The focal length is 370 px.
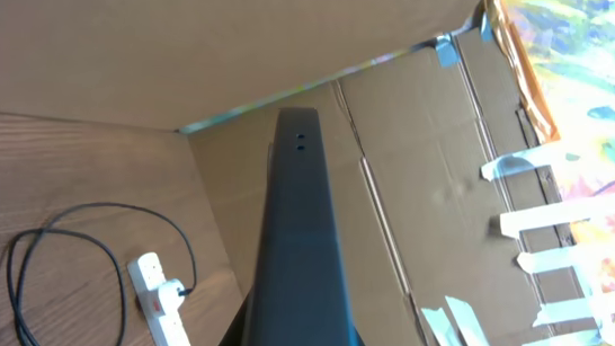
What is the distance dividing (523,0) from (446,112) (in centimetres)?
32.2

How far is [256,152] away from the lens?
3.249 feet

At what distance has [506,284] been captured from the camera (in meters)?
0.92

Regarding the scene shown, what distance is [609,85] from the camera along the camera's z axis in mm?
877

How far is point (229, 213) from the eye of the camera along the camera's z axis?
3.322 feet

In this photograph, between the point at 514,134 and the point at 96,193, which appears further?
the point at 514,134

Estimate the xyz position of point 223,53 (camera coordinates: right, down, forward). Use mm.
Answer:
(-128, -182, 551)

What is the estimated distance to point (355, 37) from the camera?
68.8 cm

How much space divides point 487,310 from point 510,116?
49.0cm

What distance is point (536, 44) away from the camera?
89.4 centimetres

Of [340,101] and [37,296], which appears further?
[340,101]

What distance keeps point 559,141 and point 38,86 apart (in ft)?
3.46

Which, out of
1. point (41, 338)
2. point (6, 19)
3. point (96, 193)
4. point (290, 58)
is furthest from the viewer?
point (290, 58)

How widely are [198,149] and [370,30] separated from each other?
56.9cm

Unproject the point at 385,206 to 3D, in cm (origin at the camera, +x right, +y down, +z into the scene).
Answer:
(20.2, 8.7, 95.4)

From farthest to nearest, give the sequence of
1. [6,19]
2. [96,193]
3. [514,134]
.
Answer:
[514,134] → [96,193] → [6,19]

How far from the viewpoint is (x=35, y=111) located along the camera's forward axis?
1.685 ft

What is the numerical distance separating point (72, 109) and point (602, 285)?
1.19 metres

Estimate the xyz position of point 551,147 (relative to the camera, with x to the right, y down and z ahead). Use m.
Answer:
(0.598, -0.064, 0.901)

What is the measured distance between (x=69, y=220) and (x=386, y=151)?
0.71m

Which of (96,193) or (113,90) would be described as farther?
(96,193)

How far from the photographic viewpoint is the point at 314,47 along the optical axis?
26.22 inches

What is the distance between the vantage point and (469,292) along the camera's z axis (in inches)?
36.82
